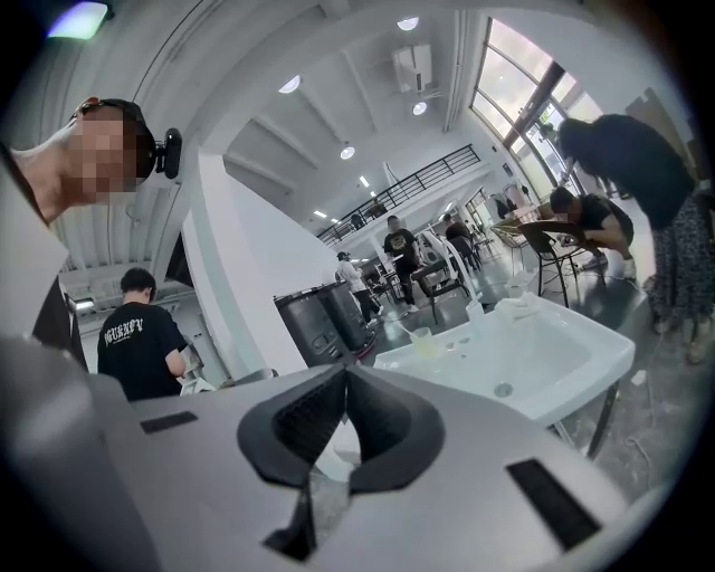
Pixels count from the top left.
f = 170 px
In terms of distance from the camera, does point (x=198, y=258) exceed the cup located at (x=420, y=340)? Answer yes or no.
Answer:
yes
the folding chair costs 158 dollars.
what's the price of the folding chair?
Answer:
the folding chair costs 158 dollars.
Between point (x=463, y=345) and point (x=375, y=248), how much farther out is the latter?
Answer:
5.55 metres
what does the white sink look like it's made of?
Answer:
it looks like glossy white ceramic.
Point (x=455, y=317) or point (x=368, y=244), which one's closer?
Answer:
point (x=455, y=317)
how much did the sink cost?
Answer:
can't tell from the photo
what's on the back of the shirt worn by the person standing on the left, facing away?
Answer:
it has white lettering printed across the upper back.
